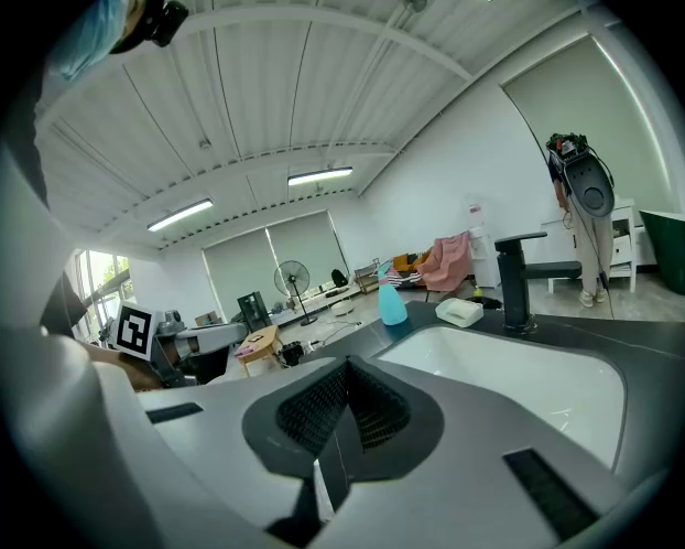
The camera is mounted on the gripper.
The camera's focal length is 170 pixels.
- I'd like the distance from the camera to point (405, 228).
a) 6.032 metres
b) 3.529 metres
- b)
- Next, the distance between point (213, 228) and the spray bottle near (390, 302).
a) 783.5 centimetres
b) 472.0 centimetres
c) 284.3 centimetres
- b)
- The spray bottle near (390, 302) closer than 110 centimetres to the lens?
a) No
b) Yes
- b)
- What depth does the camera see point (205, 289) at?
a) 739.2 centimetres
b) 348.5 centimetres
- b)
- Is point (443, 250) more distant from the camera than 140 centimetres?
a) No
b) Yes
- b)
